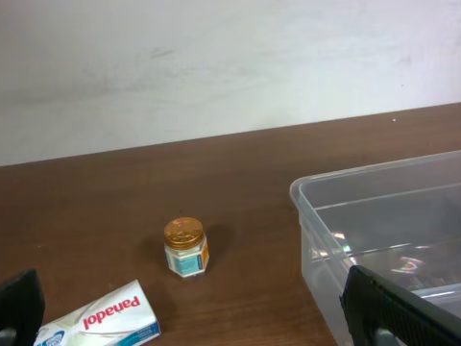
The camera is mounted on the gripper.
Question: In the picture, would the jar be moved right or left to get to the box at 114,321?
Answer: left

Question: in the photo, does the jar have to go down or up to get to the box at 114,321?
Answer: down

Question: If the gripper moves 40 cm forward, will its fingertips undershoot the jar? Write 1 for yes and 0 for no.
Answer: 0

